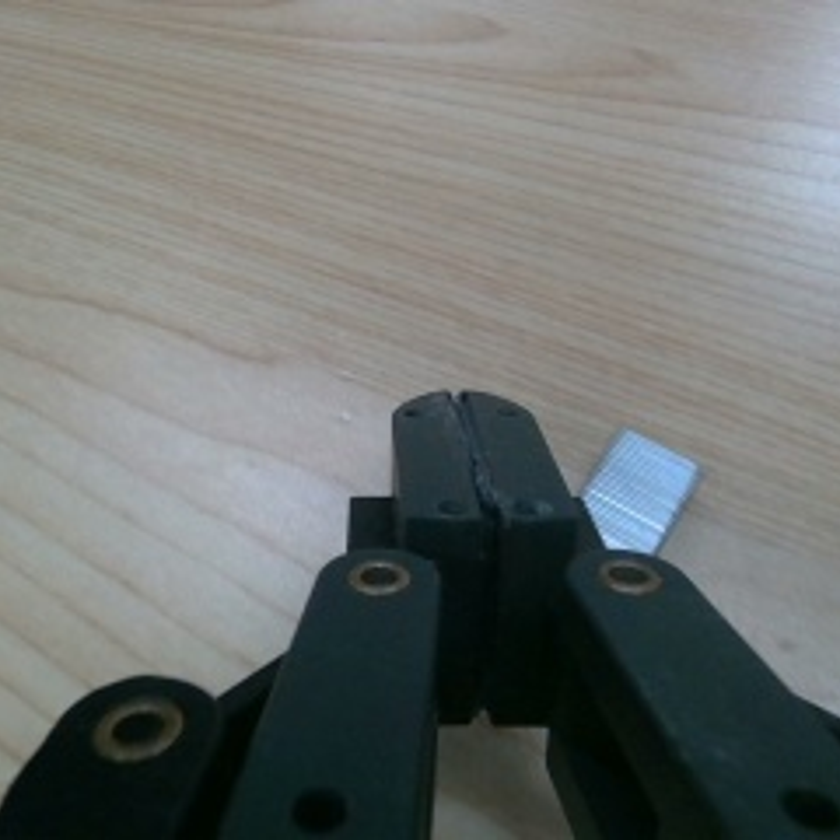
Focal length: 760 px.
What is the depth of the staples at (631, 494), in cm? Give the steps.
Physical span ≈ 1.2 cm
Edges: (596, 476), (677, 517)
Apparent span = √((677 − 596)² + (517 − 476)²) = 91 px
Distance from the camera = focal length × physical span / apparent span = 760 × 1.2 / 91 = 10.0 cm
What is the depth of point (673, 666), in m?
0.060
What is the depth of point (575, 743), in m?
0.074
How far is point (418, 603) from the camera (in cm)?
6.8
